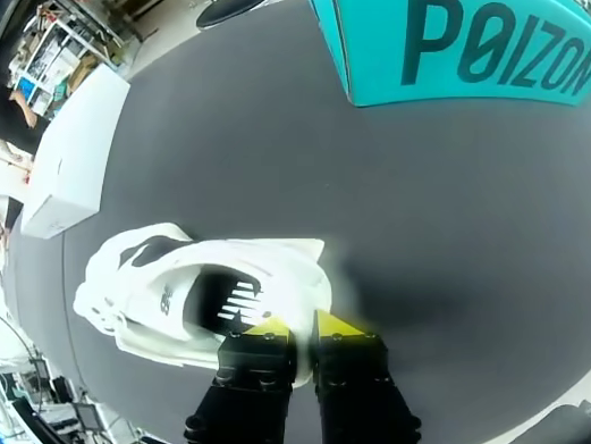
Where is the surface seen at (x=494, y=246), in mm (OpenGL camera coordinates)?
(175, -22, -158)

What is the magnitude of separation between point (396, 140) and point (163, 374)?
371 millimetres

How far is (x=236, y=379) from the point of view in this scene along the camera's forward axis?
6.9cm

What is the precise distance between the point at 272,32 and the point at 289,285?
1.173ft

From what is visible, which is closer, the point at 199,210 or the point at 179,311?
the point at 179,311

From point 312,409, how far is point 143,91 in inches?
21.73

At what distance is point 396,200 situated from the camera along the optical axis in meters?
0.19

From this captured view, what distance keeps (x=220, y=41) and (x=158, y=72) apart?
147 millimetres

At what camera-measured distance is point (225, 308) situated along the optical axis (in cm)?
16.2

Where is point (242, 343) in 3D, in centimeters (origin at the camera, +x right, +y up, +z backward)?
(-2.1, -4.6, -8.2)

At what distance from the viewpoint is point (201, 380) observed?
0.676 ft

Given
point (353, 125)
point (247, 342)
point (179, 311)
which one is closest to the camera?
point (247, 342)

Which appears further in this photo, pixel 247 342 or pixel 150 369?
pixel 150 369

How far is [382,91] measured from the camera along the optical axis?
19.1cm

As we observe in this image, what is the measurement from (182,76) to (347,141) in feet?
1.00

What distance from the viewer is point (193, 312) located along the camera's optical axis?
0.485ft

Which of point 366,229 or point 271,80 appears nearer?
point 366,229

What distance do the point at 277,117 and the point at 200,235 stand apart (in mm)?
148

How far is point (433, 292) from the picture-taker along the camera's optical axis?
0.17 metres

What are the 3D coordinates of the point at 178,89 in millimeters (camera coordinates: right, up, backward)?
(-187, 208, -304)

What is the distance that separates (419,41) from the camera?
127 millimetres

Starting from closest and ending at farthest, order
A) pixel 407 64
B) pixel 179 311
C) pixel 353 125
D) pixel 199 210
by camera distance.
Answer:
pixel 179 311, pixel 407 64, pixel 353 125, pixel 199 210

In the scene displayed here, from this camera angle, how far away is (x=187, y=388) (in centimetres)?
20.9
